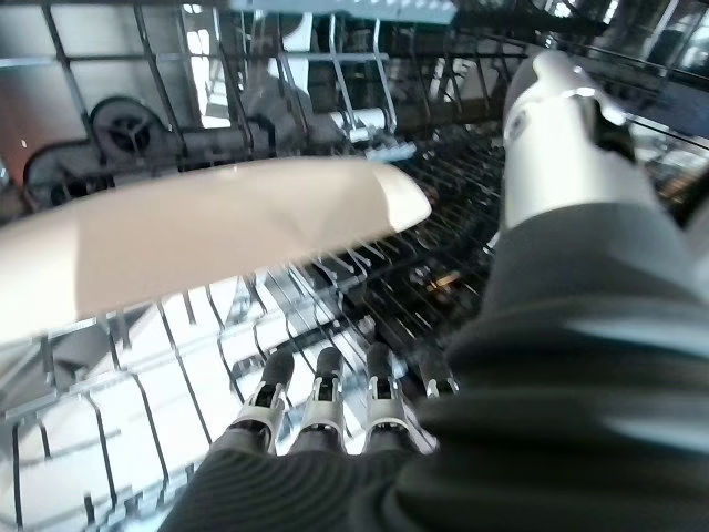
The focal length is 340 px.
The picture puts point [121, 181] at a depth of 0.186 meters.
